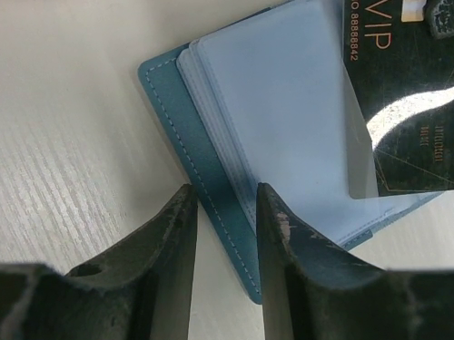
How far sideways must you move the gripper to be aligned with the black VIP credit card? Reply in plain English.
That's 7.5cm to the right.
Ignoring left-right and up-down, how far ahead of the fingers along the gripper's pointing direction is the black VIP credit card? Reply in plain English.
About 4.0cm along the axis.
